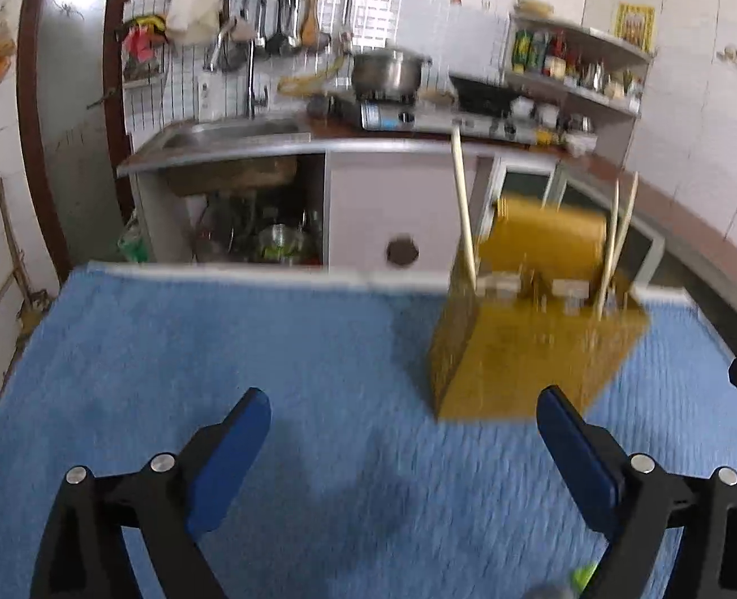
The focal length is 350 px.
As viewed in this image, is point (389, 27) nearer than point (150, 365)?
No

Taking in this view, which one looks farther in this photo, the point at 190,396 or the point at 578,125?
the point at 578,125

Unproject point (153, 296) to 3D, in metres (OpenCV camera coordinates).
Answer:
(-0.259, -0.004, 0.362)

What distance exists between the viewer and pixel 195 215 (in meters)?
1.455

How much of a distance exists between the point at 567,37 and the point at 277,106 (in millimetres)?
1437

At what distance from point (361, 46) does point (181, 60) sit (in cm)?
75.5

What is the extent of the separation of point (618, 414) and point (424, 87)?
1553 mm

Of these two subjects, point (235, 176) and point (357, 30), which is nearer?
point (235, 176)

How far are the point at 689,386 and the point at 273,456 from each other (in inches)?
19.67

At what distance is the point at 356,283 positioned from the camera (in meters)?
0.414

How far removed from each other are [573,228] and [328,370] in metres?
0.242

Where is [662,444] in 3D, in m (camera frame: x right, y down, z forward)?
(0.304, 0.156, 0.245)

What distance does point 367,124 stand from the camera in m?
0.952

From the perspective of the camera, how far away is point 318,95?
1251mm

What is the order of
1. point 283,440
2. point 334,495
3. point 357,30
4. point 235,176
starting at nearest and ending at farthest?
point 334,495, point 283,440, point 235,176, point 357,30

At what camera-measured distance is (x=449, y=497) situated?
22.4 cm

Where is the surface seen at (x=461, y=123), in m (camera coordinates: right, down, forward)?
(0.304, -0.597, 1.043)

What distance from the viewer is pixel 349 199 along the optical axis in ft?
3.557

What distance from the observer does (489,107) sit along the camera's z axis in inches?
44.96

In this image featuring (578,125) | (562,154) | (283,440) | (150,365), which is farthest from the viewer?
(578,125)

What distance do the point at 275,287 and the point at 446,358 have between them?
0.223m

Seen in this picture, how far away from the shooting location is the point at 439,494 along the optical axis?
0.226 meters

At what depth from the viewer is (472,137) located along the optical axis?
3.538 ft
